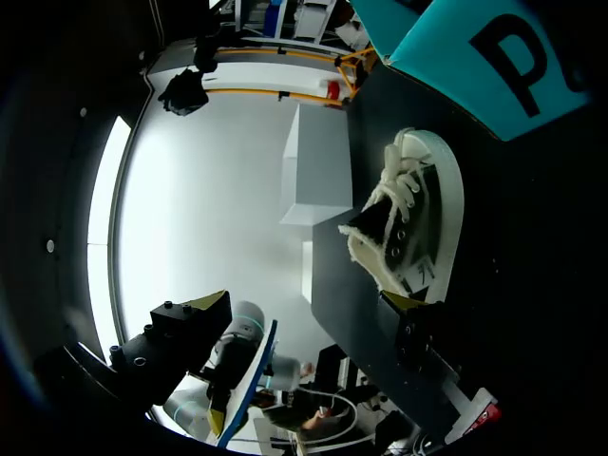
> Answer this for the image: the spot at pixel column 255, row 81 closer to the camera than the spot at pixel column 443, row 81? Reply YES or NO.
NO.
> How far is the spot at pixel column 252, row 289 away from the spot at pixel column 443, row 81? Report lengths in centimetres.
169 cm.
> Say how far the spot at pixel column 306, row 88 is from the spot at pixel column 276, row 174. Report lengths in centimetres.
129 cm.
> Estimate the distance from the camera to the spot at pixel column 306, row 88. Report lengths in centimetres.
205 cm.
> Who is nearer to the camera, the spot at pixel column 204, row 375 or the spot at pixel column 252, row 289?
The spot at pixel column 204, row 375.
> If you measured straight from the spot at pixel column 255, row 81 to the spot at pixel column 204, row 375 with a ruler, what would you get? Report lengths in centimetres.
257 cm.
